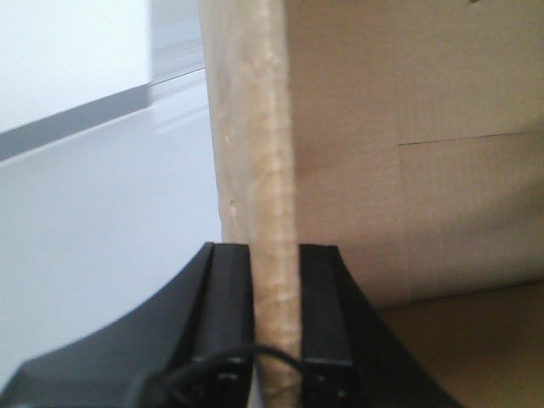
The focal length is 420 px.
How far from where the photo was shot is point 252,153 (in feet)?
0.29

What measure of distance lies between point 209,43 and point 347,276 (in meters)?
0.14

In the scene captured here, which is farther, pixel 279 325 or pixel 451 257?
pixel 451 257

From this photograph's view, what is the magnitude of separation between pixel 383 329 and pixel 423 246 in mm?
263

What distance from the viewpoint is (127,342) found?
0.07 m

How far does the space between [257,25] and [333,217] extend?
242 mm

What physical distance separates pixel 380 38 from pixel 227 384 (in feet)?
0.95

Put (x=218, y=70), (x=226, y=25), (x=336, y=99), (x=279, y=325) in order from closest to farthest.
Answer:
(x=279, y=325), (x=226, y=25), (x=218, y=70), (x=336, y=99)

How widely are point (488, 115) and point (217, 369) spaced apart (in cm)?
31.6

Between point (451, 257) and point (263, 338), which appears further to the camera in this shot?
point (451, 257)

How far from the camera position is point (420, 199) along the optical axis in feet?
1.04

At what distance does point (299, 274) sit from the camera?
92 mm

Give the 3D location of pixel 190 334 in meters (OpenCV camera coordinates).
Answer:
(-0.013, 0.027, 0.074)

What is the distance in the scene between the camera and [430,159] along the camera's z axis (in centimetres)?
32.0

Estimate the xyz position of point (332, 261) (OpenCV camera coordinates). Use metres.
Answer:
(0.017, 0.018, 0.099)

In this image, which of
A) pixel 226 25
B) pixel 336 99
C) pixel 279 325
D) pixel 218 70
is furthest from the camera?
pixel 336 99

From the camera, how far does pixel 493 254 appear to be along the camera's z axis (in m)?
0.34

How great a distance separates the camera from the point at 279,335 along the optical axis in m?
0.08

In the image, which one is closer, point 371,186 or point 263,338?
point 263,338

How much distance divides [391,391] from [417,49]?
29.7 cm

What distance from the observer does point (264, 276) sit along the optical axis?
90 millimetres

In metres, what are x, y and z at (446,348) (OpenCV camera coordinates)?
(0.124, 0.111, 0.282)

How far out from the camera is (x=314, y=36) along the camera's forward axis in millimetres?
305
